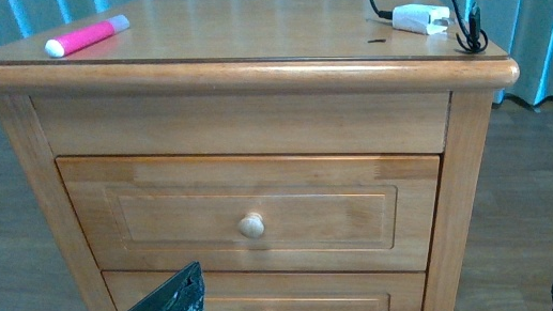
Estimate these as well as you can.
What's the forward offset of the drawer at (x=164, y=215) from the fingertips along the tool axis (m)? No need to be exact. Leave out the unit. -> 0.29
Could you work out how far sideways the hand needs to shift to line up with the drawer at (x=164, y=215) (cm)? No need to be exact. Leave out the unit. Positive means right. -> -19
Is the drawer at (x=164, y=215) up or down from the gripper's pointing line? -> down
